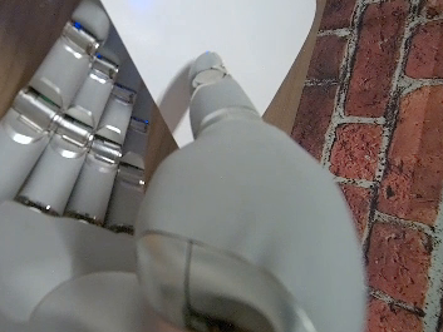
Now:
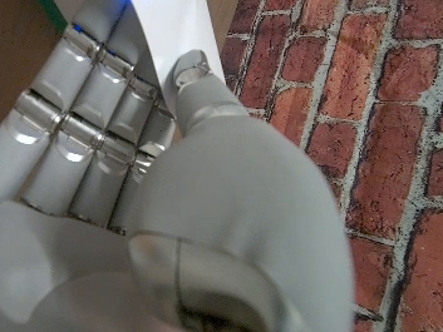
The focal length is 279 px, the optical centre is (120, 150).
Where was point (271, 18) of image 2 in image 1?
[379, 5]
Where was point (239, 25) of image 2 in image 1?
[332, 20]
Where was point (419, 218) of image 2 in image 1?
out of view
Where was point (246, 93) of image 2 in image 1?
[354, 99]
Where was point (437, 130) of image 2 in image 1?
out of view
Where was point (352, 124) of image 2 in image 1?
out of view
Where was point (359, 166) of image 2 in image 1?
out of view
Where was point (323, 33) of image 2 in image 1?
out of view
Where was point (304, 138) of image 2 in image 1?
out of view
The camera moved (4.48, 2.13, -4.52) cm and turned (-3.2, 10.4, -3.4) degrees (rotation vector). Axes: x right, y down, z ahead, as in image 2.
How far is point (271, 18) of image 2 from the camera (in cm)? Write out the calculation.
In image 1: (379, 5)
Lens distortion: small, but non-square pixels can throw off triangulation
Depth ≈ 55.9 cm
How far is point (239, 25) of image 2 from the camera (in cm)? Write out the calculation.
In image 1: (332, 20)
Lens distortion: small, but non-square pixels can throw off triangulation
Depth ≈ 59.6 cm
